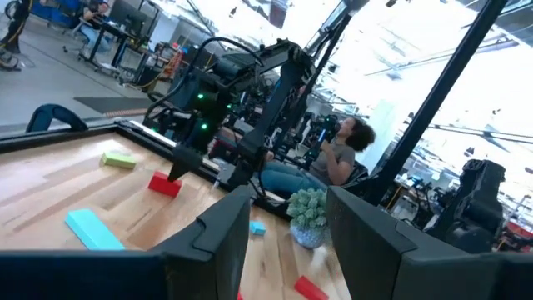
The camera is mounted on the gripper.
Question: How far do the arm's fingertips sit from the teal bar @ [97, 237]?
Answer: 33.2 cm

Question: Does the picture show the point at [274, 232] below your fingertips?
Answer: yes

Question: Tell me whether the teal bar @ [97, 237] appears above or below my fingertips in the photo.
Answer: below

